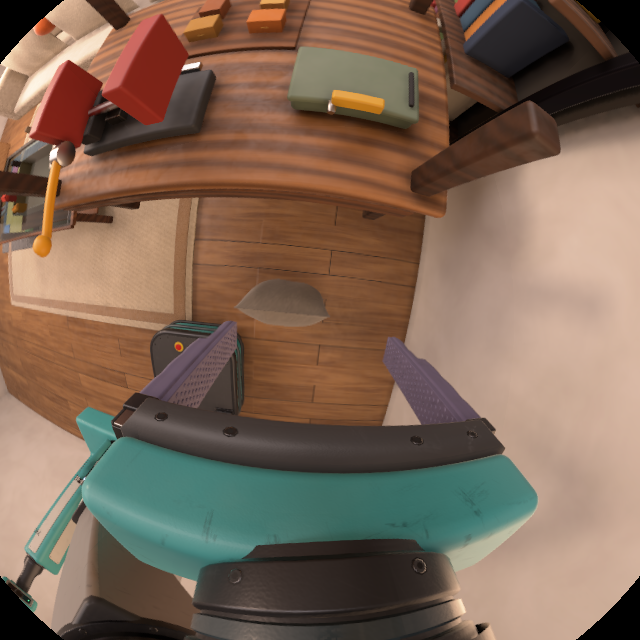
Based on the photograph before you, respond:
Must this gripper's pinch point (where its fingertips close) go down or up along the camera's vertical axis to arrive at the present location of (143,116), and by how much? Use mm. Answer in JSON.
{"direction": "up", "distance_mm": 360}

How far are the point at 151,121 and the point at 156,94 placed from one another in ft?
0.178

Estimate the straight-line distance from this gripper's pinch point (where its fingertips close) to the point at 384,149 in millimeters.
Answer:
425

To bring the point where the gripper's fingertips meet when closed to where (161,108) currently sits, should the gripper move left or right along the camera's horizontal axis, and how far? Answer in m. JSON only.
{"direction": "left", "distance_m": 0.266}

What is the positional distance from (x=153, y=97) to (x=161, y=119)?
2.02 inches

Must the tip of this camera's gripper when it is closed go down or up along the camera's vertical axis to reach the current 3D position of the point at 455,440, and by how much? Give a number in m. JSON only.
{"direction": "down", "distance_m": 0.022}

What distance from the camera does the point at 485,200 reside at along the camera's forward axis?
27.81 inches

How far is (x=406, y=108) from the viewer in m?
0.323

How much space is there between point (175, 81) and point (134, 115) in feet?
0.354

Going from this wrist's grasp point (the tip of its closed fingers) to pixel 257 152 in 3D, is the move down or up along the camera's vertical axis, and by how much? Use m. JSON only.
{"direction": "up", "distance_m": 0.339}

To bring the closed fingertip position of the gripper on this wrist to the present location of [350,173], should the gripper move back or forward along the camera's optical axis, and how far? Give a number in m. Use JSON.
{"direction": "forward", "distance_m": 0.202}

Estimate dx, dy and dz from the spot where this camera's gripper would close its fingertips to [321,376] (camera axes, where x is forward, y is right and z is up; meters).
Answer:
(1.221, 0.015, -0.313)

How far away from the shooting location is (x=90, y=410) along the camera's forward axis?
1.781ft

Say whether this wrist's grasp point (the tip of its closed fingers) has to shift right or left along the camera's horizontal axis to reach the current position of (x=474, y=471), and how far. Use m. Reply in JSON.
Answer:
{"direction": "right", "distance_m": 0.052}

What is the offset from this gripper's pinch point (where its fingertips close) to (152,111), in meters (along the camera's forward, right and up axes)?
(0.025, -0.267, 0.360)

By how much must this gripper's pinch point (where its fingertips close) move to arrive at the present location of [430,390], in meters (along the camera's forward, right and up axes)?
(-0.080, 0.069, -0.021)

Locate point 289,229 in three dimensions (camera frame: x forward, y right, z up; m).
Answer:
(1.197, -0.156, 0.462)

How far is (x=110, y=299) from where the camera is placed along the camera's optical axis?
119.6 cm

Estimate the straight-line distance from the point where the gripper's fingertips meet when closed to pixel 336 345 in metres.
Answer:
1.184

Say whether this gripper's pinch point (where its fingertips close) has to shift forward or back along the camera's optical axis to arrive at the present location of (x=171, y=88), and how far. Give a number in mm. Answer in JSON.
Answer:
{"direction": "forward", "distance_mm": 36}
